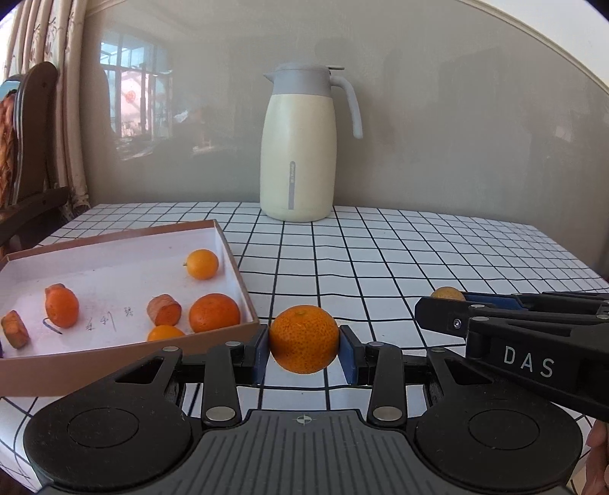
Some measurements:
Q1. the depth at the spot at pixel 317,333? No need to be exact. Spell it out.
A1. thirteen centimetres

Q2. Which sits further from the lens, the spot at pixel 322,146 or the spot at pixel 343,389?
A2. the spot at pixel 322,146

Q3. What's the depth to the spot at pixel 413,389? No need to be exact. Spell it out.
A3. nineteen centimetres

Q4. Depth to the spot at pixel 137,257, please. No need to be exact. Spell it out.
A4. thirty-two centimetres

Q5. I need to know which of the spot at pixel 313,381 and the spot at pixel 214,286 is farther from the camera.
A5. the spot at pixel 214,286

